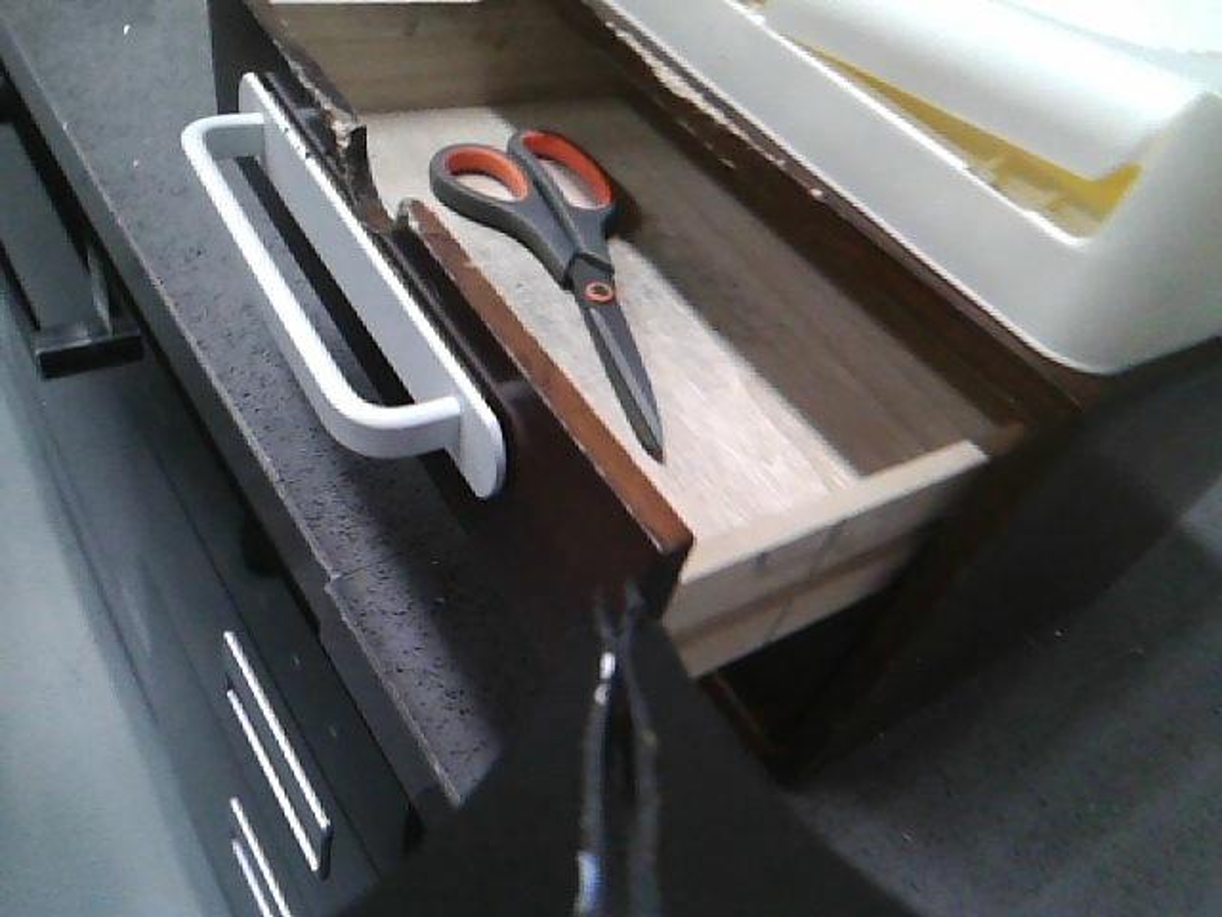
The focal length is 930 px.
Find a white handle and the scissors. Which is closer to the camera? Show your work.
White handle: at (451, 419), depth ≈ 24.2 cm
Scissors: at (554, 224), depth ≈ 36.6 cm
Depths: 24.2 < 36.6
Closer: white handle
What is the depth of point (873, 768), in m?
0.392
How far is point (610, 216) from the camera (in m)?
0.385
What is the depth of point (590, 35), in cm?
34.4
